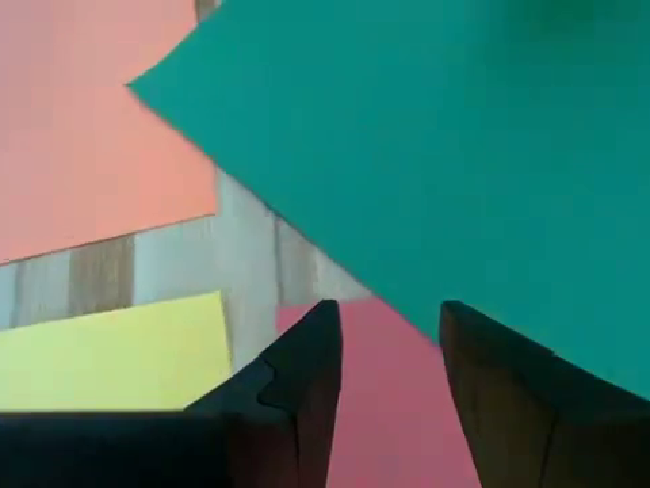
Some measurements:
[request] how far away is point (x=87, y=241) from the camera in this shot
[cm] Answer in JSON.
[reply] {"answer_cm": 22.7}
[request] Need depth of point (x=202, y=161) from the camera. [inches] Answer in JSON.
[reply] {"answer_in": 9.2}
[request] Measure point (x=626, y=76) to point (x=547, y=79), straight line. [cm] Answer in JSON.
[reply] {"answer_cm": 3.9}
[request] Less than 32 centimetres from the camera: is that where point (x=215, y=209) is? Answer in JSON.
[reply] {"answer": true}
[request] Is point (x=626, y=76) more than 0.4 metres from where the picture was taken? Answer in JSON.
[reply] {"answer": false}
